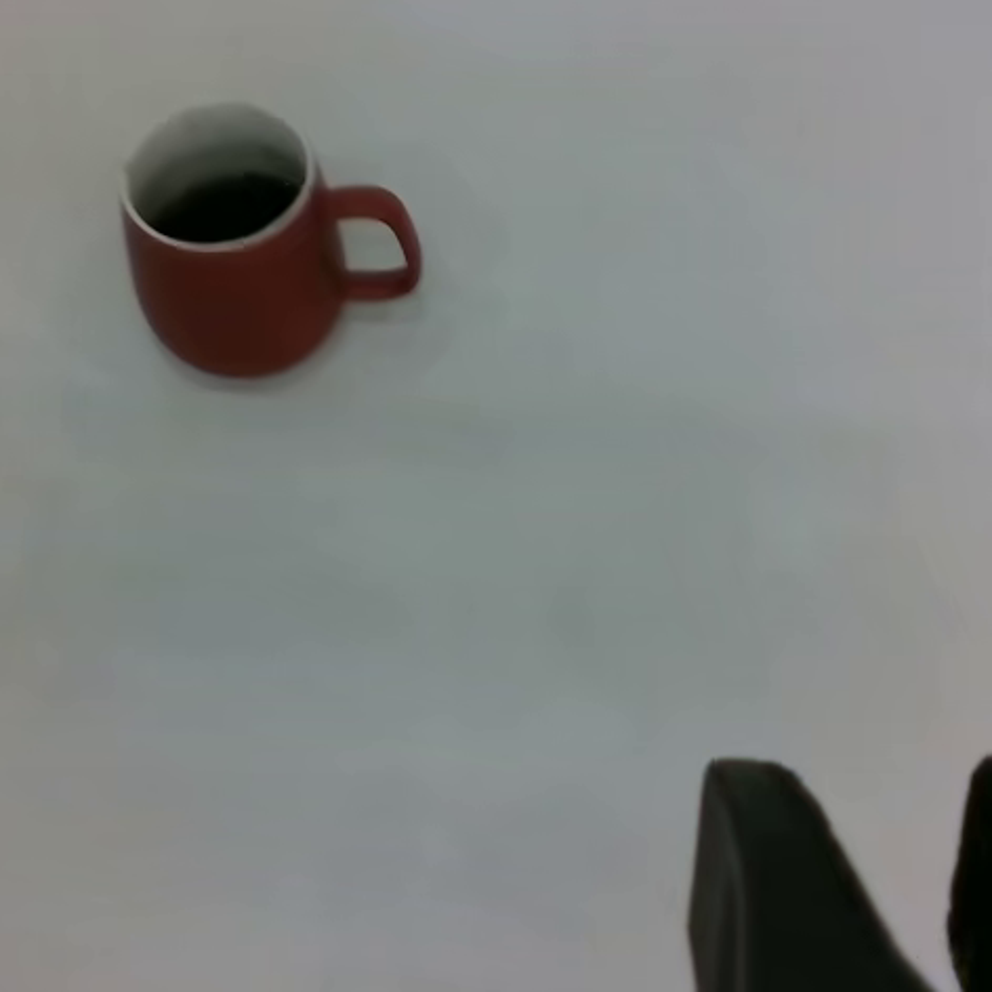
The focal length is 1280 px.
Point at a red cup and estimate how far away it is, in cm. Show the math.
Location: (232, 276)
Opposite edges: (181, 115), (325, 342)
Size in the image = sqrt((325 - 181)**2 + (342 - 115)**2) = 269 px
True size ~ 11.3 cm
Depth = focal length * true size / size in the image = 1280 * 11.3 / 269 = 53.8 cm
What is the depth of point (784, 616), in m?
0.509
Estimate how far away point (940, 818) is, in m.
0.467
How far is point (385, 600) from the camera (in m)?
0.517
